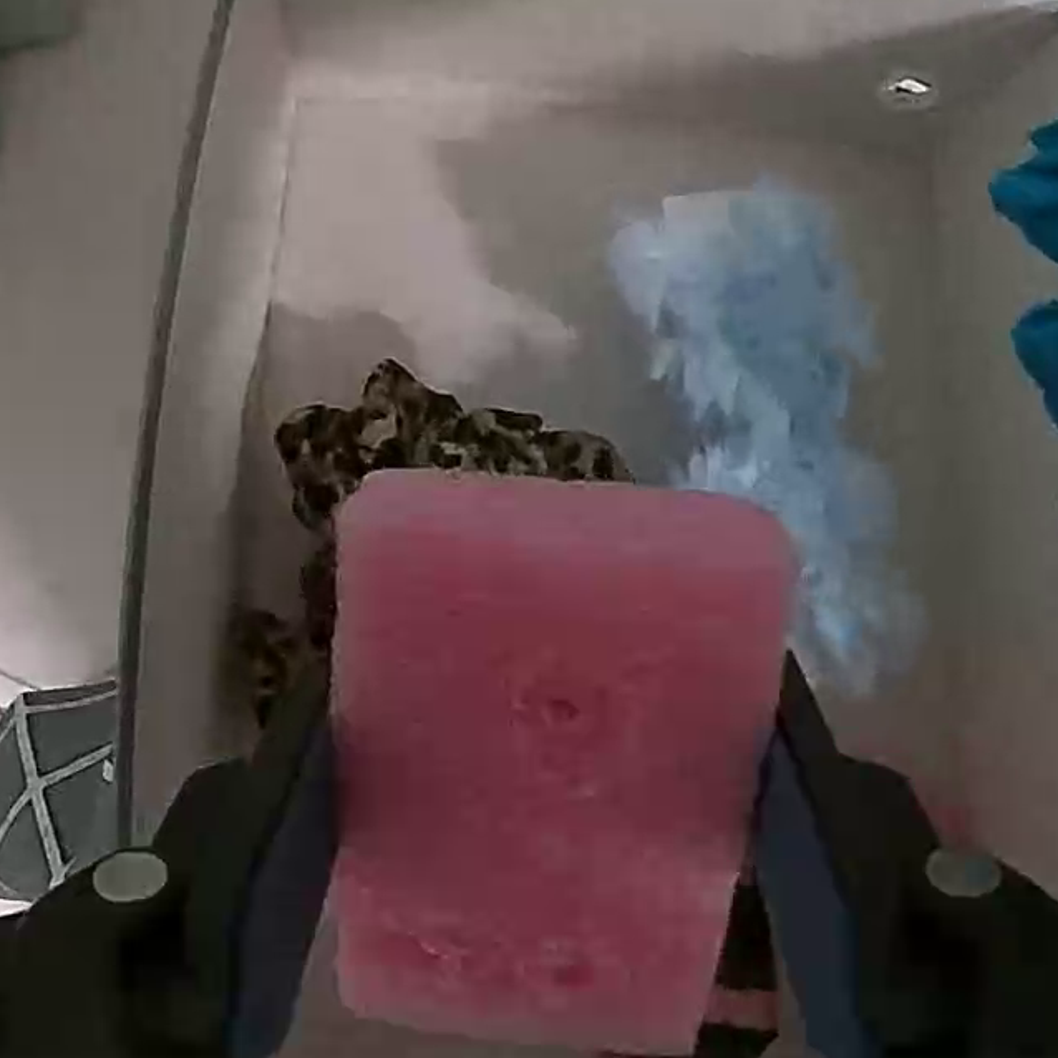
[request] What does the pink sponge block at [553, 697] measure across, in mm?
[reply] ~45 millimeters
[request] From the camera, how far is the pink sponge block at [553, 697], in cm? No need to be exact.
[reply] ~10 centimeters
